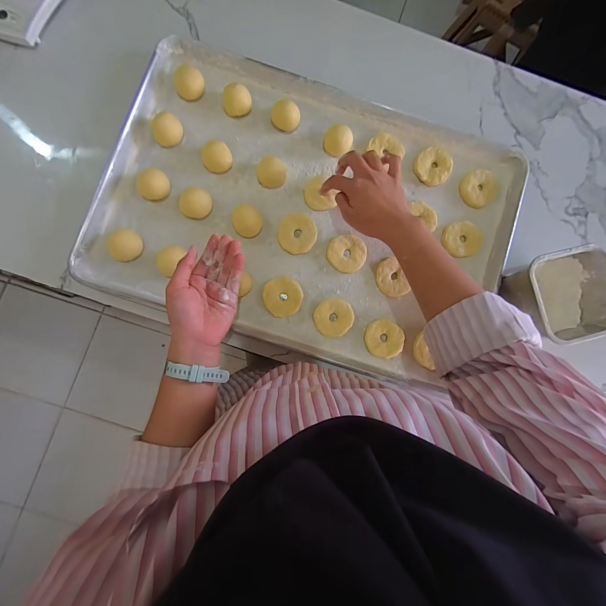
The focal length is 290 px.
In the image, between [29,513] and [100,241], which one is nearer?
[100,241]

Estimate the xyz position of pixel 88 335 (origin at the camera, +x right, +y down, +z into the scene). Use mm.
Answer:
(-904, 137, 1219)

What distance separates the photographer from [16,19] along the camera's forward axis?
1.418ft

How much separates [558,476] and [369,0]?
212.2 cm

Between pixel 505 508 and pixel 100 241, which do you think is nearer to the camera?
pixel 505 508

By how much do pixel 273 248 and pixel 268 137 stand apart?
0.593 feet

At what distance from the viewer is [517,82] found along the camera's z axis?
49.3 centimetres

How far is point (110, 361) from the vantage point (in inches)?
50.39

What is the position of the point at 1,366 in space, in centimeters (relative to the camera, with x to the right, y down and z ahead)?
(-122.4, 25.8, 117.8)

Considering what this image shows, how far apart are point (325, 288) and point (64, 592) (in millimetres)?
379

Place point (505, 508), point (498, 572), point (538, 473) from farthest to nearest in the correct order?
point (538, 473) > point (505, 508) > point (498, 572)

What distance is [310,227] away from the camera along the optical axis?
1.441 ft

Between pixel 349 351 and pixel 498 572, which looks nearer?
pixel 498 572

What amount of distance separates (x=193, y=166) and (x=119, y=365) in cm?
117.1

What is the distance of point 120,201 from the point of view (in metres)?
0.43

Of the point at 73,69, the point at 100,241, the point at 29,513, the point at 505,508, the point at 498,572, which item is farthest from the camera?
the point at 29,513

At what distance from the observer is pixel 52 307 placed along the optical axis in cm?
118.5

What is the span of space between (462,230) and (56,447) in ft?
5.36

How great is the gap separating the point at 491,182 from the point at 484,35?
1.27 metres

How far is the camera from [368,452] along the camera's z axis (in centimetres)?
17.6

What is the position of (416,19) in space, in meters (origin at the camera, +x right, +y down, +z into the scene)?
(0.587, -1.471, 1.504)

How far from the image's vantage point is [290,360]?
431 millimetres

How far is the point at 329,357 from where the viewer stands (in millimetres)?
424
